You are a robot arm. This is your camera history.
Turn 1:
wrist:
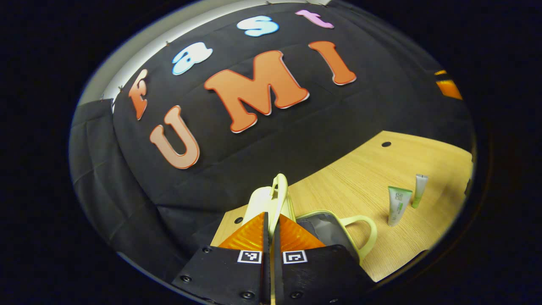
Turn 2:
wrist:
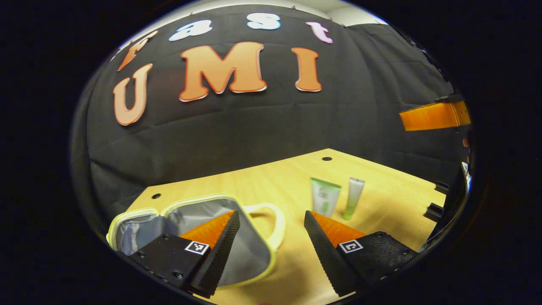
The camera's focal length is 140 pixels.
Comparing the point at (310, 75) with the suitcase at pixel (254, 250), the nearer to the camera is the suitcase at pixel (254, 250).
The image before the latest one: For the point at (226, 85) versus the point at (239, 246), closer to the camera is the point at (239, 246).
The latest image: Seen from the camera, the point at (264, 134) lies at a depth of sixty-one centimetres.
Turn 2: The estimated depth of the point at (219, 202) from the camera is thirty-two centimetres.
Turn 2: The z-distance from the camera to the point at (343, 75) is fifty-eight centimetres.
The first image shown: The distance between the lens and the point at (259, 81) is thirty-nine centimetres.
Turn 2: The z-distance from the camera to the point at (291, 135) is sixty-six centimetres.
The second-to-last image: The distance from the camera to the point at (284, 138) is forty-nine centimetres.
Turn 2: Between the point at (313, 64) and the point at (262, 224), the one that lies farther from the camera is the point at (313, 64).
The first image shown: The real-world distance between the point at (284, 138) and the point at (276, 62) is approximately thirty-two centimetres.
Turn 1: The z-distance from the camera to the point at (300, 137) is forty-nine centimetres.
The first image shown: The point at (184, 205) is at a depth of fifty-eight centimetres.
